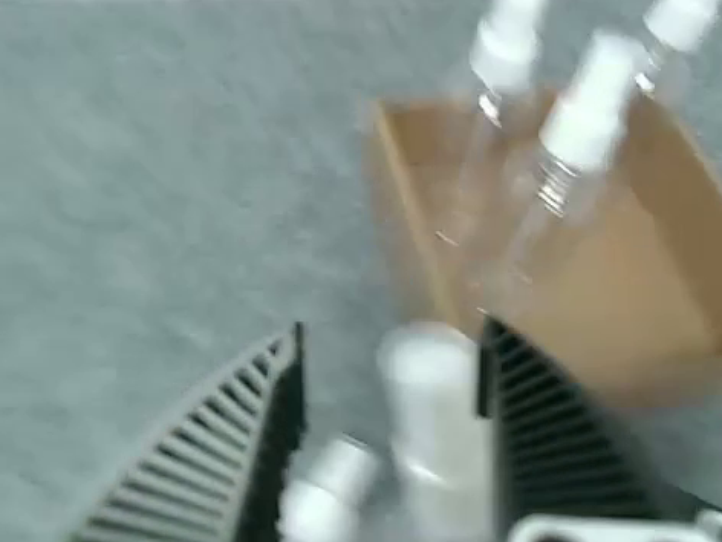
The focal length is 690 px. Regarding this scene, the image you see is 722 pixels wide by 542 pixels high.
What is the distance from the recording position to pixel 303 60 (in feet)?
1.474

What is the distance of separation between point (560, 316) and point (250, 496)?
296 mm

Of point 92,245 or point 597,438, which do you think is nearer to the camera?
point 597,438

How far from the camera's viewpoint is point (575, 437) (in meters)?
0.096

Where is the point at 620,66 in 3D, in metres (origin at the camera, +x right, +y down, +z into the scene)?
(0.094, -0.074, 0.245)

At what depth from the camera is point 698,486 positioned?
1.039ft

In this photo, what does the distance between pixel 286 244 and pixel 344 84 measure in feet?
0.433

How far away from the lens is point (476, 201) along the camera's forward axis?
0.388 m

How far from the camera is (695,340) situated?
1.187 ft

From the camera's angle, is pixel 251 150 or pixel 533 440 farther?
pixel 251 150

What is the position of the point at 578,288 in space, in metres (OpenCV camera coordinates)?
(0.119, 0.010, 0.374)

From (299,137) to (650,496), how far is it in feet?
1.154

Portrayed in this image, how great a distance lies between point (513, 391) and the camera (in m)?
0.105

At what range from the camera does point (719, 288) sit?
362 mm

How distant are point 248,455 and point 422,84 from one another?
15.24 inches

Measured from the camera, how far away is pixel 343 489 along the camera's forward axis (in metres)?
0.279

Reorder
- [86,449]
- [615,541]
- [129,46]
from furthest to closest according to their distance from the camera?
[129,46] → [86,449] → [615,541]

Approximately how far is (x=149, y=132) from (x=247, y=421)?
33.7cm

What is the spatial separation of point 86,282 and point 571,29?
384 mm

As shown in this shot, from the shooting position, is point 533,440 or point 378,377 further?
point 378,377

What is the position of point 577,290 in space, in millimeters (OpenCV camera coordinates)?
(118, 10, 373)

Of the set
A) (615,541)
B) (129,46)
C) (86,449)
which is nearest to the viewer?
(615,541)

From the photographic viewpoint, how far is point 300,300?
0.347 metres
